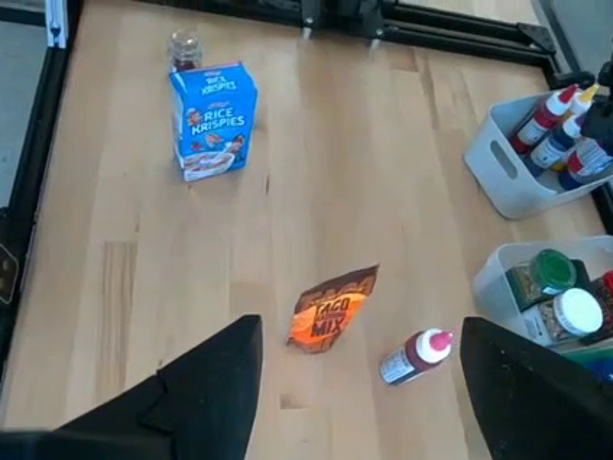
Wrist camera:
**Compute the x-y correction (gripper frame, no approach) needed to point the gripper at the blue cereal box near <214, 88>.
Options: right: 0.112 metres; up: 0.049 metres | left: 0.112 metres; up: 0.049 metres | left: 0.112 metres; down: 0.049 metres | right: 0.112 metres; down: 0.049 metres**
left: 0.112 metres; up: 0.049 metres

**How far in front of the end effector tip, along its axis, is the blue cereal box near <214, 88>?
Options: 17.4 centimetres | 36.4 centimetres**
36.4 centimetres

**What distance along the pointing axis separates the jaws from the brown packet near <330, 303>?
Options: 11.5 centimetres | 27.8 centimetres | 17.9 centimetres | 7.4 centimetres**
27.8 centimetres

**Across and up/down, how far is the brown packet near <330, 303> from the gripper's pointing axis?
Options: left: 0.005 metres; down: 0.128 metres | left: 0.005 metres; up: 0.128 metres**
left: 0.005 metres; down: 0.128 metres

